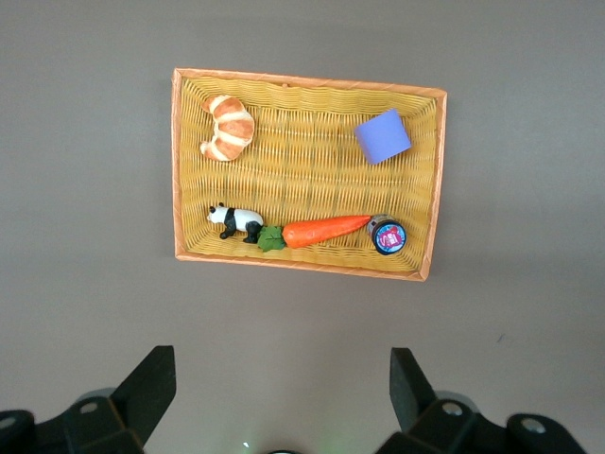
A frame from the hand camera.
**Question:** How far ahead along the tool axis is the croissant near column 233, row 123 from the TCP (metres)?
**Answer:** 0.396

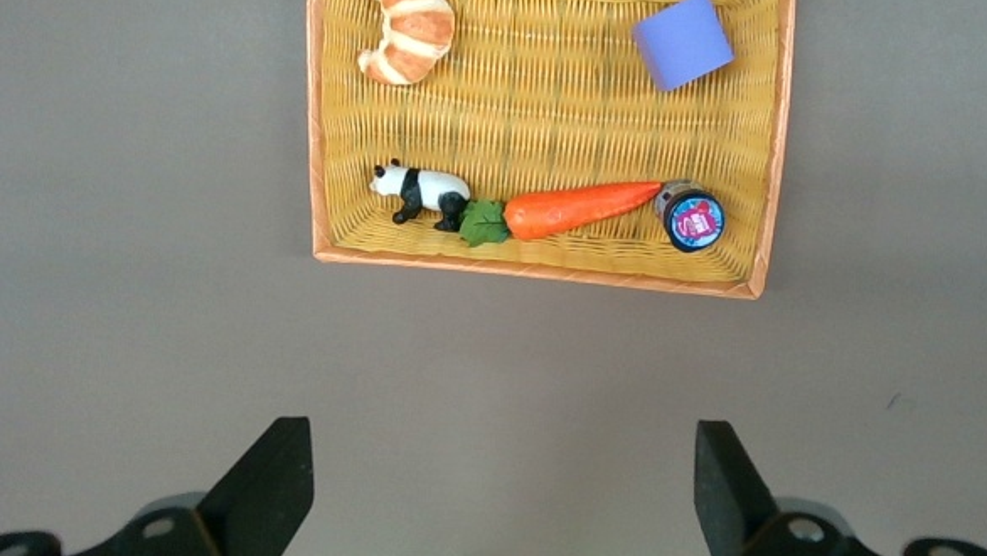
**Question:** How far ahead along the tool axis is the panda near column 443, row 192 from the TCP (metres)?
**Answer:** 0.426

